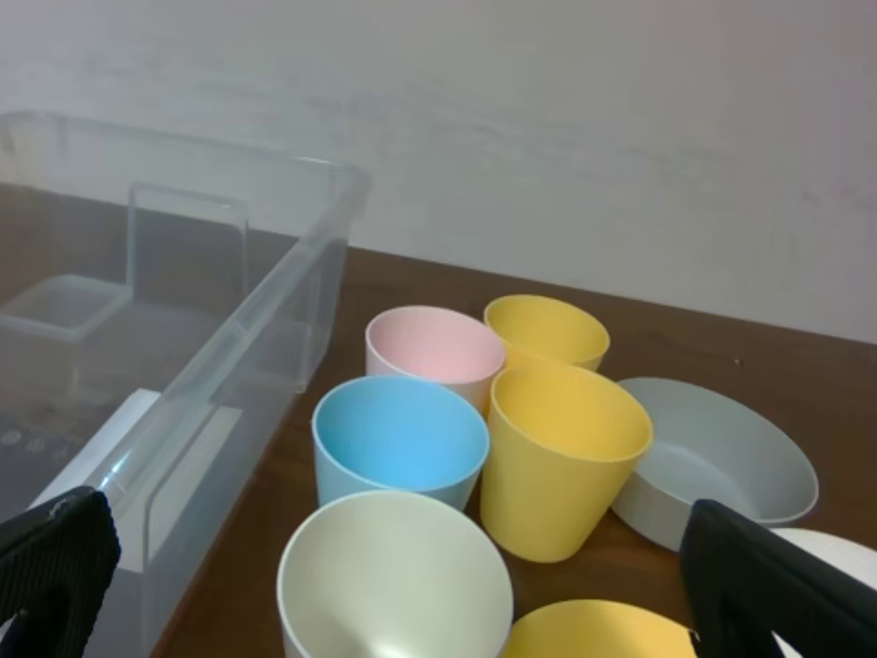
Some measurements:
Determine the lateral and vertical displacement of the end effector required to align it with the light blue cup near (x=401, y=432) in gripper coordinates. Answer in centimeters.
0.5 cm to the right; 10.0 cm down

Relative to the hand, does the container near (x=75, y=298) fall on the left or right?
Left

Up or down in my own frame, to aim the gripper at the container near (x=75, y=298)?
Down

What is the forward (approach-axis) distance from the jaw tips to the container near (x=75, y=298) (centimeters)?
35.6 cm

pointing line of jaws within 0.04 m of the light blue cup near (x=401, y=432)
No

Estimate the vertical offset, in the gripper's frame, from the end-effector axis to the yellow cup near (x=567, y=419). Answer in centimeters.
10.8 cm down

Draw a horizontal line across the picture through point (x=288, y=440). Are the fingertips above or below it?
Below

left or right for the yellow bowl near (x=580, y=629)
Right

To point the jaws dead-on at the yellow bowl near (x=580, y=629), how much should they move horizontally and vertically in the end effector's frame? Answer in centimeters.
7.4 cm to the right; 13.2 cm down

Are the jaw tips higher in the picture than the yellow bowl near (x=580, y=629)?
Yes

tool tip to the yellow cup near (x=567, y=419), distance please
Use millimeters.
247 mm

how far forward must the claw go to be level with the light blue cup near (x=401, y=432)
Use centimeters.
17.6 cm

